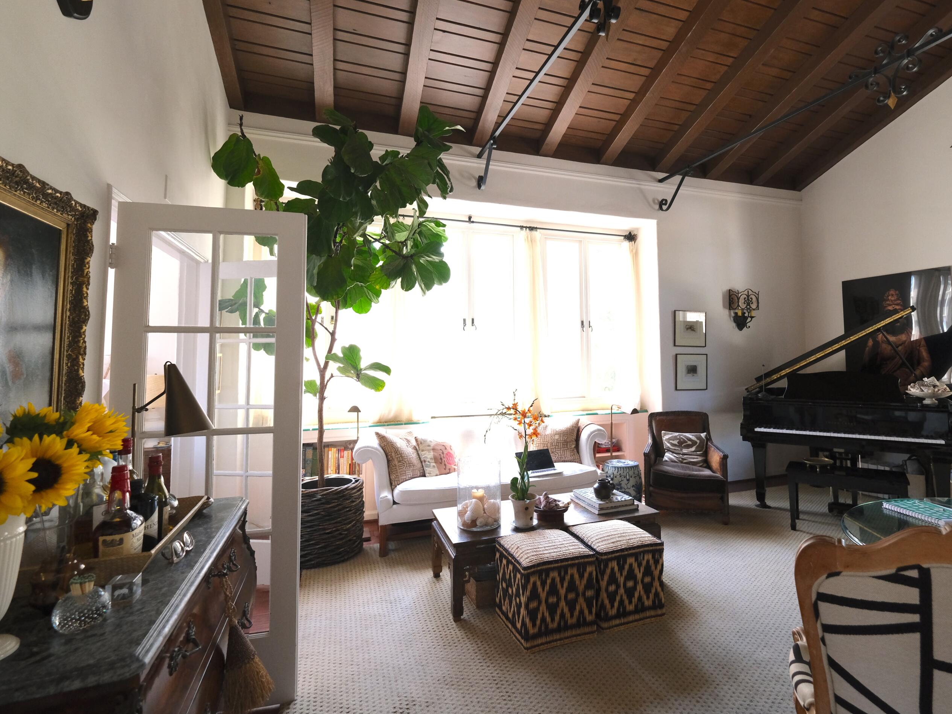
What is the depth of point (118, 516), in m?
1.171
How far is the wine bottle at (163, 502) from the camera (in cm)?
133.7
